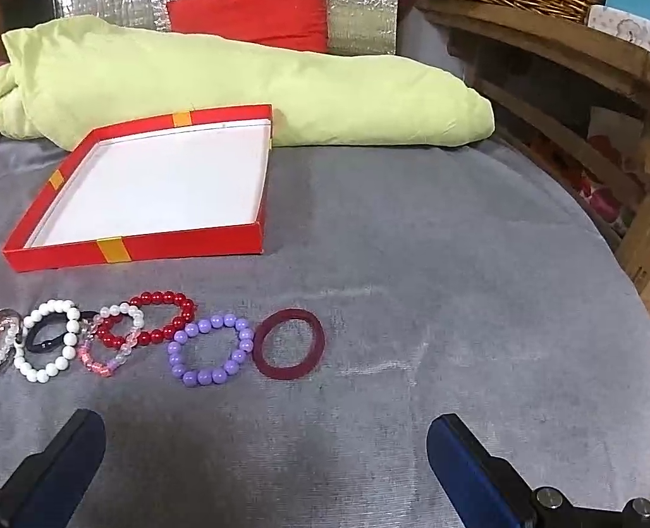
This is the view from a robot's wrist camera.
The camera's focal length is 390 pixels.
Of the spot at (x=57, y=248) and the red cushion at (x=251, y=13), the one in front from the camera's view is the spot at (x=57, y=248).
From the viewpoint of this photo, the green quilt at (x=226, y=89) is 0.48 metres away.
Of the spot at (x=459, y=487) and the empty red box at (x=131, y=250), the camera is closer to the spot at (x=459, y=487).
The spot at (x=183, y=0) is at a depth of 0.83 metres.
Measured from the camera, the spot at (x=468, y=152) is 0.54 metres away.
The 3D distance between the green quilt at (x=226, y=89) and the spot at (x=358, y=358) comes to 0.41 metres.
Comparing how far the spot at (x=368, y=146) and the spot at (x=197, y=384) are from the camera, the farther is the spot at (x=368, y=146).
